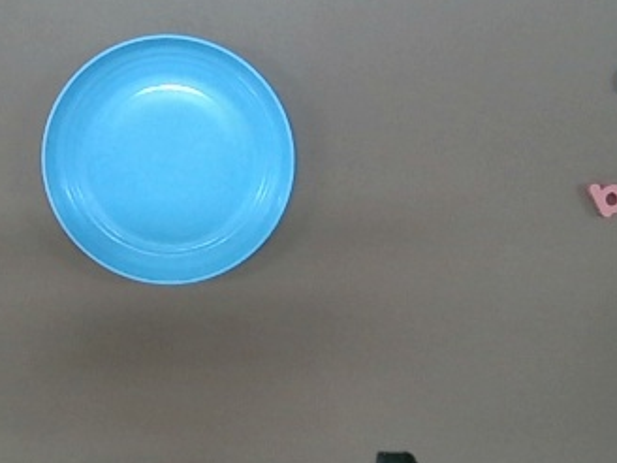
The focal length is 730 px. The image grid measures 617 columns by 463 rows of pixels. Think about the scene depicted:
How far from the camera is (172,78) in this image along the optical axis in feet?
1.845

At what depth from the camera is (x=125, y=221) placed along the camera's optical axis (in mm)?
580

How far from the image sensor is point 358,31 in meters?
0.583

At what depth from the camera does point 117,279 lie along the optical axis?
0.598 metres

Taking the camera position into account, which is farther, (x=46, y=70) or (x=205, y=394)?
(x=205, y=394)

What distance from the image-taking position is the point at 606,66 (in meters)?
0.621

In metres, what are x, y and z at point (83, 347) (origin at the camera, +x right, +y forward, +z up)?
(-0.191, 0.606, -0.099)

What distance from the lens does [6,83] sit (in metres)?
0.547

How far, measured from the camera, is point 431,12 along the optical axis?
589 millimetres

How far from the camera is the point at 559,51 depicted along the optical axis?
0.612 m

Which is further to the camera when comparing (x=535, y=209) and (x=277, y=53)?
(x=535, y=209)

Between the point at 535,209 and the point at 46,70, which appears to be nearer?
the point at 46,70

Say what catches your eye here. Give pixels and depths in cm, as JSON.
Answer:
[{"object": "blue plate", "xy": [168, 159], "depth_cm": 57.7}]

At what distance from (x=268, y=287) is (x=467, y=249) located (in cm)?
17.1

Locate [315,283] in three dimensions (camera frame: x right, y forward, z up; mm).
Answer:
(4, 625, -43)

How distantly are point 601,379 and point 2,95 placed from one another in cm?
56.7

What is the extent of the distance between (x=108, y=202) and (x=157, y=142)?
6.3cm

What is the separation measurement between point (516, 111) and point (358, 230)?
0.527 ft
